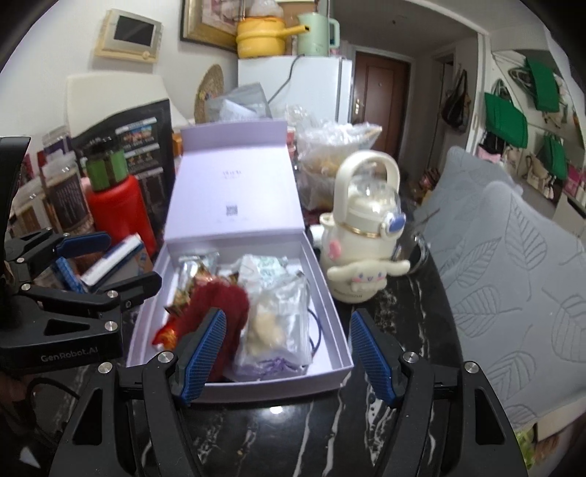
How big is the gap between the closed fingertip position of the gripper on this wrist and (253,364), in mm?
112

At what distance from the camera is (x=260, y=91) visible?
48.4 cm

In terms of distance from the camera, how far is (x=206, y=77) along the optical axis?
0.469 meters

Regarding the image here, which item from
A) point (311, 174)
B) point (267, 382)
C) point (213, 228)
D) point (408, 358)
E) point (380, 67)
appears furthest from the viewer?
point (380, 67)

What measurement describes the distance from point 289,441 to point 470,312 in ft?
1.221

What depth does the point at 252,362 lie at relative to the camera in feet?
0.669

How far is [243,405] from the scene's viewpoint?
0.194 metres

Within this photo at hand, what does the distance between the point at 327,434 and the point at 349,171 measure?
270mm

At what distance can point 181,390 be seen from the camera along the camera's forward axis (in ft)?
0.198

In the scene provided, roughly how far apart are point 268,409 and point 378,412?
12.1 cm

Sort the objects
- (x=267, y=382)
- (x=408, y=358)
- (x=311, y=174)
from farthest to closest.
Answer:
(x=311, y=174)
(x=267, y=382)
(x=408, y=358)

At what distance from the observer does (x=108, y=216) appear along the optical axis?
0.877 feet

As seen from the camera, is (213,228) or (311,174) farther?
(311,174)

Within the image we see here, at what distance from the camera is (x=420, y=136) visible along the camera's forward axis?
2.543 metres

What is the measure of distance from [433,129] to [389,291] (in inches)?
118.72

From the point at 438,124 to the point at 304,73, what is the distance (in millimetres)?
2376

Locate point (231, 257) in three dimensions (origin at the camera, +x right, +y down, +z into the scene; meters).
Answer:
(-0.091, 0.011, 0.352)

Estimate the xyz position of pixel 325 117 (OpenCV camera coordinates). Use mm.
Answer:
(160, -580, 860)

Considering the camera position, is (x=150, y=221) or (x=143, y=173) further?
(x=150, y=221)

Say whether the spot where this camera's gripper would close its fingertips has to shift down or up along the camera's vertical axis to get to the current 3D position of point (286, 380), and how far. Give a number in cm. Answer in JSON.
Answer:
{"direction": "down", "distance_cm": 7.5}

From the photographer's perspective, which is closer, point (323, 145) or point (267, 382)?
point (267, 382)

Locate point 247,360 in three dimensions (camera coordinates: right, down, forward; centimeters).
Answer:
(-4.1, 11.0, 20.4)

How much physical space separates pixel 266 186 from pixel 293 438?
1.208 feet

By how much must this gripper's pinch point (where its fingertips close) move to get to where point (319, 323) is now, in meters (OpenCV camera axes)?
(0.038, 0.057, 0.147)

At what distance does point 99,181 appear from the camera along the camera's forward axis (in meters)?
0.239

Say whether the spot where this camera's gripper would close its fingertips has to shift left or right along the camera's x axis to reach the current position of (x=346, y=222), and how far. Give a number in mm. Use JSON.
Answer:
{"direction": "right", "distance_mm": 63}

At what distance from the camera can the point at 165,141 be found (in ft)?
1.140
